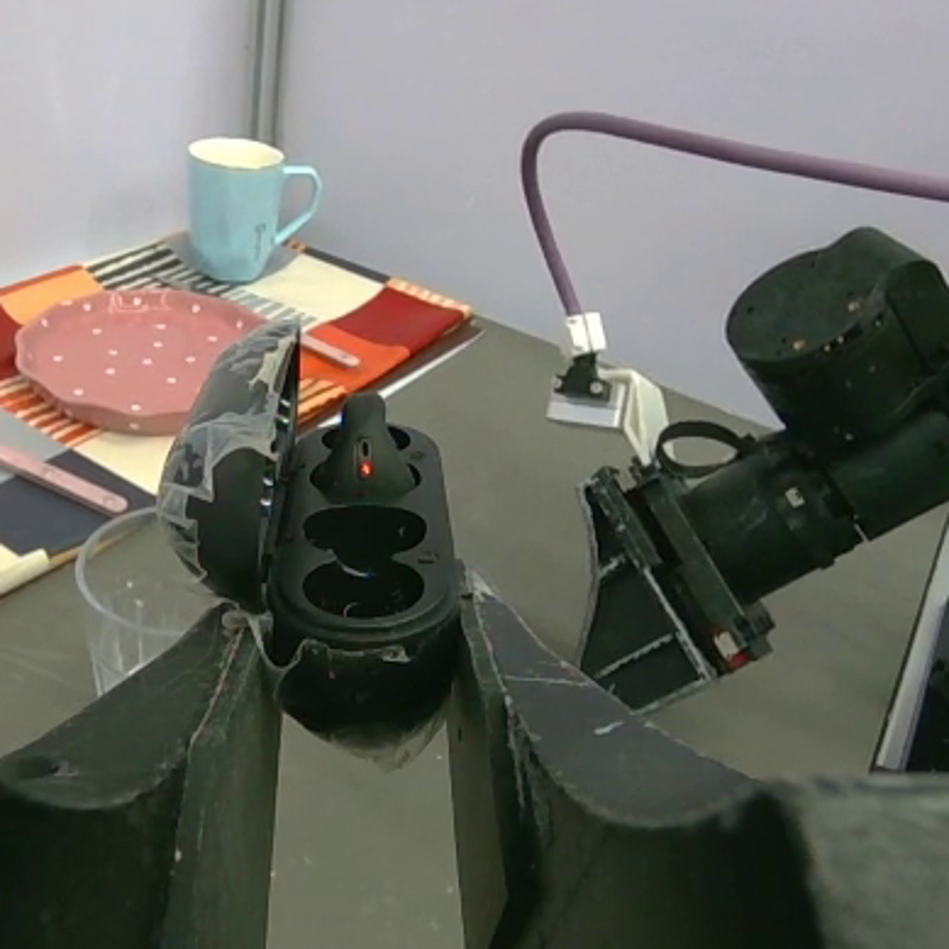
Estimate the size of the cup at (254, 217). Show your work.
Actual size: about 12.2 cm
Edge pixels: (254, 142), (254, 279)
Apparent size = 279 - 142 = 137 px
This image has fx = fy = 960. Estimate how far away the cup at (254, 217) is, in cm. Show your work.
Depth = focal length * actual size / apparent size = 960 * 12.2 / 137 = 85.5 cm
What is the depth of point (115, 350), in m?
0.72
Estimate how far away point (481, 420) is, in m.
0.72
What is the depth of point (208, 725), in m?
0.09
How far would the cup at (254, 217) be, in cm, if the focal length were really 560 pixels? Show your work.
Depth = focal length * actual size / apparent size = 560 * 12.2 / 137 = 49.9 cm
